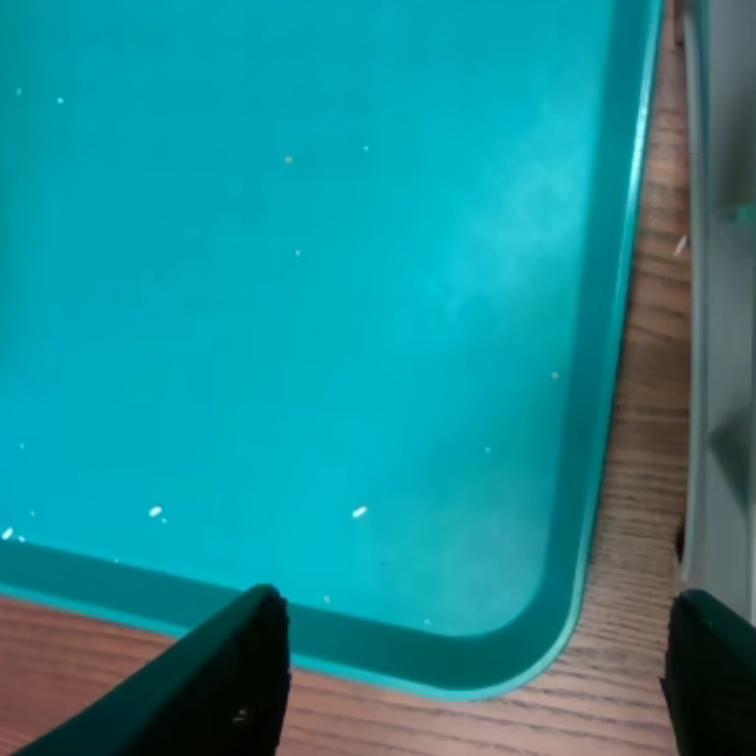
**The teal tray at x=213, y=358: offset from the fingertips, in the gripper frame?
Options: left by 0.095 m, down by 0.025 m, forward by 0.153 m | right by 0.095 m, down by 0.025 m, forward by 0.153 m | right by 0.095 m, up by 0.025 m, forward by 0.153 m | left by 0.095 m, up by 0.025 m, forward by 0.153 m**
left by 0.095 m, down by 0.025 m, forward by 0.153 m

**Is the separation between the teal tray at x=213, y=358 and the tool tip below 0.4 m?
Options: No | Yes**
Yes

